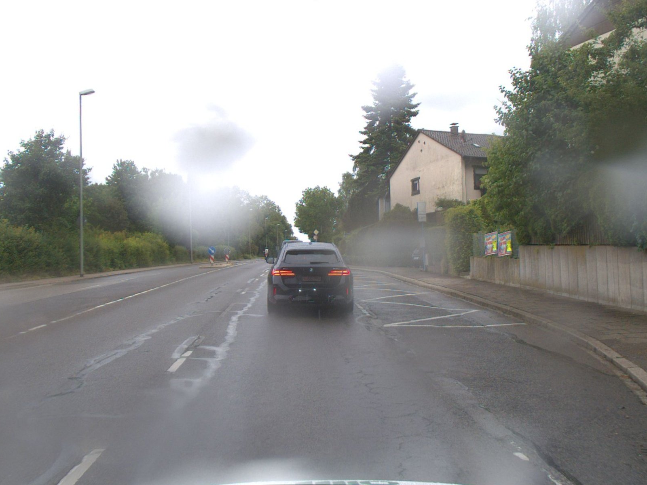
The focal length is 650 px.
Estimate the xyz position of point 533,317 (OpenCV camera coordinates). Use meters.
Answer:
(4.13, 1.40, 12.90)

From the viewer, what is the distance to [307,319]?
13.1m

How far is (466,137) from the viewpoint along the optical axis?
164ft

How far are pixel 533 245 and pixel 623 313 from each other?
660 centimetres

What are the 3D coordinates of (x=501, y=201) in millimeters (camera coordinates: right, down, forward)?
(5033, -1108, 18590)

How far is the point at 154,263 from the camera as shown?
62.5 meters

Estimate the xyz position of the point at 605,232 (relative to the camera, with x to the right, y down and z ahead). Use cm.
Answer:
(585, -20, 1367)

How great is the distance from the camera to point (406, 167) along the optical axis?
167 ft

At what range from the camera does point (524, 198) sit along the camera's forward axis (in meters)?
18.3

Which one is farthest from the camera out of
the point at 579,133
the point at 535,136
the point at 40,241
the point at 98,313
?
the point at 40,241

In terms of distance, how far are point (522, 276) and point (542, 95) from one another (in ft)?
20.5

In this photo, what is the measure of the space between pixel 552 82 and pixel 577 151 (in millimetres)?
1559

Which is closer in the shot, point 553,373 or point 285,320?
point 553,373

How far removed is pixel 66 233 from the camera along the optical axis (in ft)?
129

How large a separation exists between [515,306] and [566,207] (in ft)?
8.13

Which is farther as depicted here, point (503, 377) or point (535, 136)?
point (535, 136)

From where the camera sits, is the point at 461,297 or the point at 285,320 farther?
the point at 461,297

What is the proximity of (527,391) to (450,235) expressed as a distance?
20647mm

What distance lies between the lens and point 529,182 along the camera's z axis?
1607 centimetres

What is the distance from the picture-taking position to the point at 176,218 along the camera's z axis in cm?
7104

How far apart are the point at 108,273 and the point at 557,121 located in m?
38.4

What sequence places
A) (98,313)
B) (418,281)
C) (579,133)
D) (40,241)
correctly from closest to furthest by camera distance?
(579,133)
(98,313)
(418,281)
(40,241)

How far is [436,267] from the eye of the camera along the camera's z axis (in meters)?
30.7
